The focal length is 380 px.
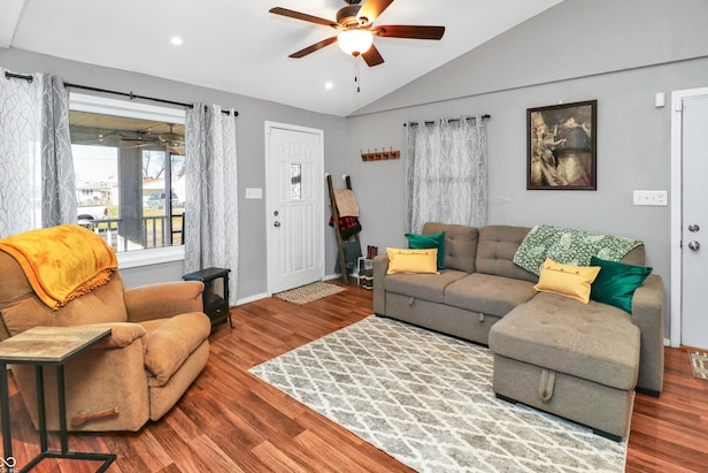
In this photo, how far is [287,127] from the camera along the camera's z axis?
4.73 meters

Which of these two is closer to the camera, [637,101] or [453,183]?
[637,101]

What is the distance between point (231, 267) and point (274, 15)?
2484mm

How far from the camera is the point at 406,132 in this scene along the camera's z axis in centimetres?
472

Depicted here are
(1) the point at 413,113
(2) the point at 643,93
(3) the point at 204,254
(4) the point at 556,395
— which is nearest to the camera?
(4) the point at 556,395

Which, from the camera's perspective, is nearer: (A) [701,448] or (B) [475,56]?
(A) [701,448]

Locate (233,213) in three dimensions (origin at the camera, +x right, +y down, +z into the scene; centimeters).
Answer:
(-131, -25, 413)

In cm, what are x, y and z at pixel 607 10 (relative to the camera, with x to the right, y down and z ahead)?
(217, -193, 325)

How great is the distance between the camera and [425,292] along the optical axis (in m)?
3.45

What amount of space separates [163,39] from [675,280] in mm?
4609

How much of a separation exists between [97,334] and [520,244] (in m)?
3.34

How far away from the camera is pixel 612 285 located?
2741 mm

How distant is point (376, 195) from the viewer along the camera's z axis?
17.0 ft

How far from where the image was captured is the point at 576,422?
215 cm

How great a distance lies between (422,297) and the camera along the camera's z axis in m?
3.48

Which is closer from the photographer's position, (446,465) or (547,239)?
(446,465)

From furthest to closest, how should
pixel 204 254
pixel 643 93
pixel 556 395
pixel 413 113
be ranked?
pixel 413 113, pixel 204 254, pixel 643 93, pixel 556 395

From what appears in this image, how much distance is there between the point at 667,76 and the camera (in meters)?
3.07

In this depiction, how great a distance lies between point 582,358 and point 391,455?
3.71 ft

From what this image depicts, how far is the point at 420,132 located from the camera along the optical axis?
180 inches

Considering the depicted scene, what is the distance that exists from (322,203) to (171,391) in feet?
11.2

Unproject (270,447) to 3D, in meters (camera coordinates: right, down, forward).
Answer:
(-0.43, 1.09, 1.99)

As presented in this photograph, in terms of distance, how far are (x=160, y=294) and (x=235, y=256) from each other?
1.48 meters
